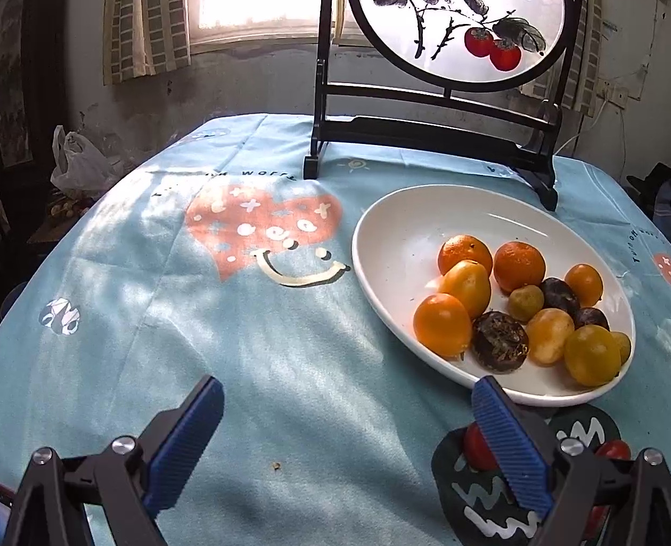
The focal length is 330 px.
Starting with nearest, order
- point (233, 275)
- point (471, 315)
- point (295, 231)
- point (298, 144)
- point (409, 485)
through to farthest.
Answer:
1. point (409, 485)
2. point (471, 315)
3. point (233, 275)
4. point (295, 231)
5. point (298, 144)

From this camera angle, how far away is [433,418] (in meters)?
0.17

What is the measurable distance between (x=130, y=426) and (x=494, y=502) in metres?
0.21

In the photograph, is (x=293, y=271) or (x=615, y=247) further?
(x=615, y=247)

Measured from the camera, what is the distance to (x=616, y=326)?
7.81 inches

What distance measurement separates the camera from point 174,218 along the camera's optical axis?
11.49 inches

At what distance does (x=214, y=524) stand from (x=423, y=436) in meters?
0.12

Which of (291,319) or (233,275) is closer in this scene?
(291,319)

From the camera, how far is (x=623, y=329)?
0.619 ft

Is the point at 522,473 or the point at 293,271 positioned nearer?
the point at 522,473

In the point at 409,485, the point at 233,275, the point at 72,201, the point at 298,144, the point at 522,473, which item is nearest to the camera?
the point at 522,473

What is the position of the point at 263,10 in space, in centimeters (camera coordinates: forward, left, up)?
(78.4, 23.9, 84.3)

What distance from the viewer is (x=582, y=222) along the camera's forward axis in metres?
0.36

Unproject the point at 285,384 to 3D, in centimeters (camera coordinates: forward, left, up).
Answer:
(18.6, 3.0, -6.6)

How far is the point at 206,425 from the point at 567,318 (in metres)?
0.22

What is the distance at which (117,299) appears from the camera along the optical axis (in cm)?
22.1

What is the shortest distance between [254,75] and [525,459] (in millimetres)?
1147

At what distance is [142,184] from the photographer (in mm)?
348

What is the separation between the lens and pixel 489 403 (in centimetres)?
9.5

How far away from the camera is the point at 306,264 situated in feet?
0.88

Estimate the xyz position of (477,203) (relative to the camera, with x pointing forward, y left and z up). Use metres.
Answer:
(0.325, -0.153, 0.076)

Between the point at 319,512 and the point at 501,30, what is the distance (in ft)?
1.70

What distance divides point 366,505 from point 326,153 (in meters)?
0.44
